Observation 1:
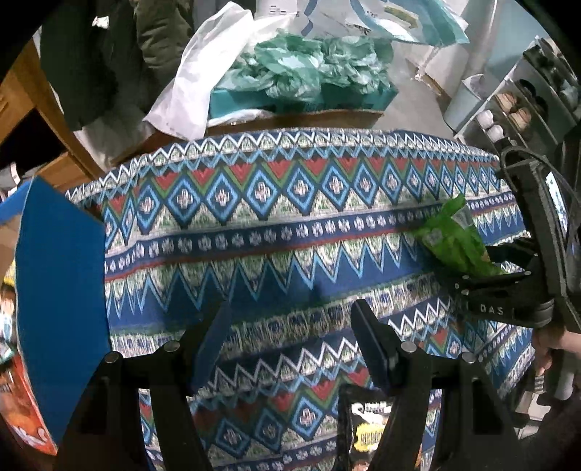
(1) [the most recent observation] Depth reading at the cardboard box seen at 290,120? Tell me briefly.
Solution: Estimated at 32.8 cm.
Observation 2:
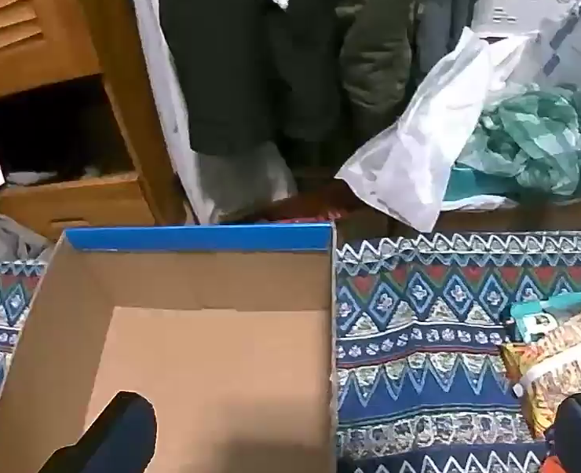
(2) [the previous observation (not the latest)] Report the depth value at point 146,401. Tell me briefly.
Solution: About 13.1 cm.
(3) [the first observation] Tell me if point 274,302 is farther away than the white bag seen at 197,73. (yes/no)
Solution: No.
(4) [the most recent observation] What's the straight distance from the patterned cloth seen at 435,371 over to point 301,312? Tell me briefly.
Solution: Somewhere around 13.0 cm.
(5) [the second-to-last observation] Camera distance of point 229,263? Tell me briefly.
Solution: Estimated at 17.6 cm.
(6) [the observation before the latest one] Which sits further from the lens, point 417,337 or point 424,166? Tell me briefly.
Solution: Point 424,166 sits farther back.
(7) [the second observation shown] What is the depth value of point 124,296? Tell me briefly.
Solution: Somewhere near 43.2 cm.
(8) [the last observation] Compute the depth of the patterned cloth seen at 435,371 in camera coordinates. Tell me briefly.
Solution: Depth: 34.7 cm.
